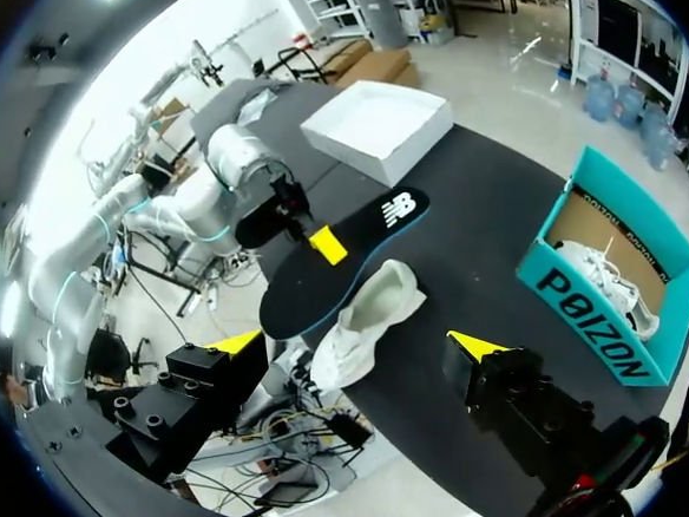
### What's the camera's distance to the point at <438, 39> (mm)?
2094 mm.

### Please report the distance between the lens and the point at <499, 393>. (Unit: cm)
6.0 cm.

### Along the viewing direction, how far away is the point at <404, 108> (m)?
0.698 m.

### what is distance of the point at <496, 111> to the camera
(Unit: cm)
147.0 cm.

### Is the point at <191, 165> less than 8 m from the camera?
Yes.

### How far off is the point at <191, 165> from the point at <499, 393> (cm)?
439.9 cm.

